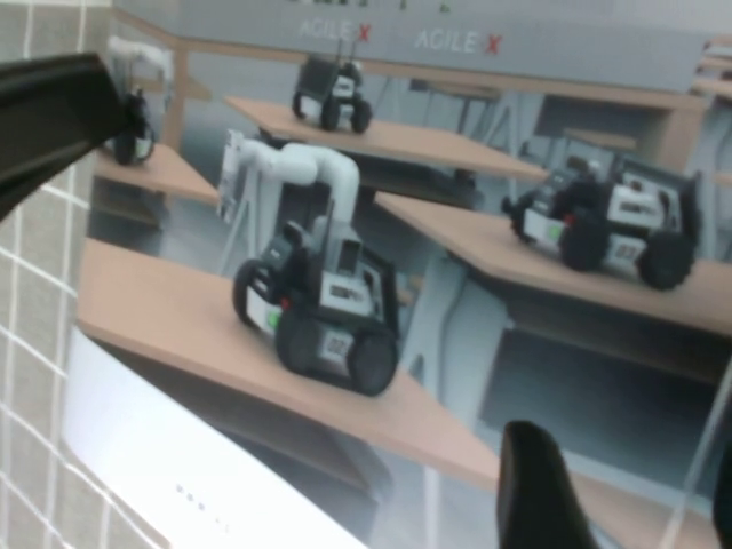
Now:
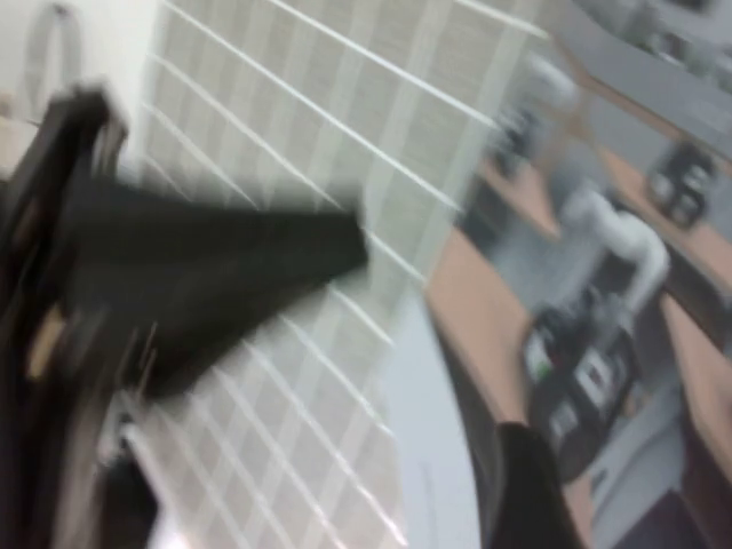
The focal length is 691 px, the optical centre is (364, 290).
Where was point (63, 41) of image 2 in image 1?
out of view
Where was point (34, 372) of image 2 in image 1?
out of view
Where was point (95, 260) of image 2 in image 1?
out of view
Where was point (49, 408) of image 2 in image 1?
out of view
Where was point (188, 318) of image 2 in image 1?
out of view
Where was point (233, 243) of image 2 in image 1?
out of view
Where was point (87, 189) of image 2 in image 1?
out of view
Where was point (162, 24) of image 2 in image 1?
out of view
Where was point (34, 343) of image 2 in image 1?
out of view
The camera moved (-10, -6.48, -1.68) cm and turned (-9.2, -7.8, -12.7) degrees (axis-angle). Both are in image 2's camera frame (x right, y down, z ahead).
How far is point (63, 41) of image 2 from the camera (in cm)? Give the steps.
Match in image 1: out of view, so can't triangulate
Depth by eye: about 66.2 cm
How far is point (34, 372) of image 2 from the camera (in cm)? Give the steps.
Match in image 1: out of view, so can't triangulate
Depth by eye: about 17.8 cm
